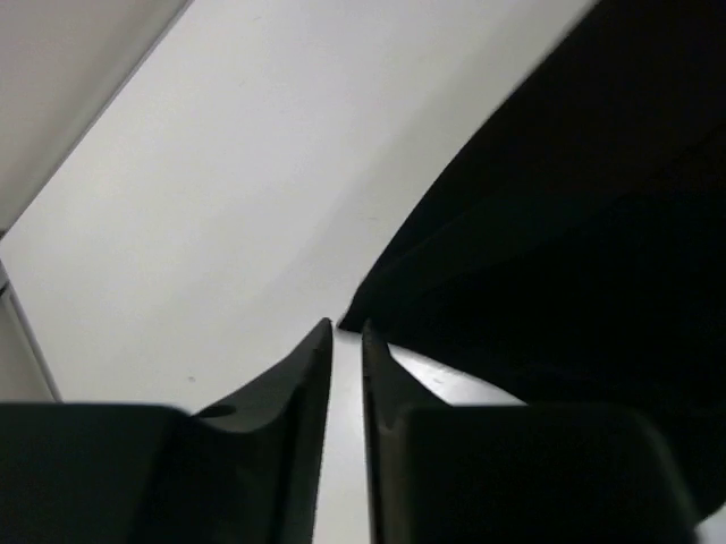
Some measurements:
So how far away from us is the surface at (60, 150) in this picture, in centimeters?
46.6 centimeters
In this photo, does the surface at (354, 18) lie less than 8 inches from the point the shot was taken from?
no
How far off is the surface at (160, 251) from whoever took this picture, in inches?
16.1 inches
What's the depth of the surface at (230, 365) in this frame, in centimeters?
37.3 centimeters
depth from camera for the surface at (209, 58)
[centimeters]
39.9 centimeters
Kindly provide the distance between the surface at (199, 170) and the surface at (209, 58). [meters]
0.103 meters
